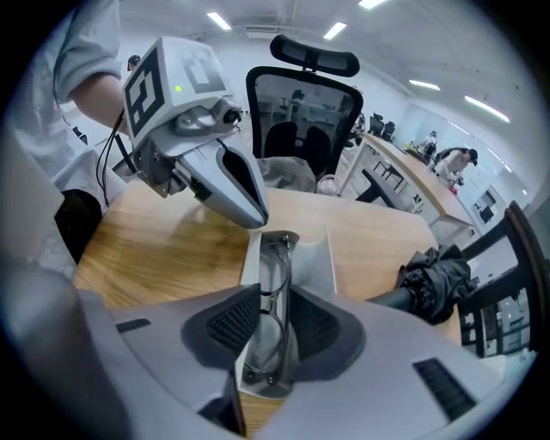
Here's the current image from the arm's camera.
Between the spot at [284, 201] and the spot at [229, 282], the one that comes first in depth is the spot at [229, 282].
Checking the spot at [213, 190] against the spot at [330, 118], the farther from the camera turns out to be the spot at [330, 118].
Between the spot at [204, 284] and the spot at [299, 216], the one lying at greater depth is the spot at [299, 216].
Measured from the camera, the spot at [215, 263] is 0.14m away.
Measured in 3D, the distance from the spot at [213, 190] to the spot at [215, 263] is 0.09m.
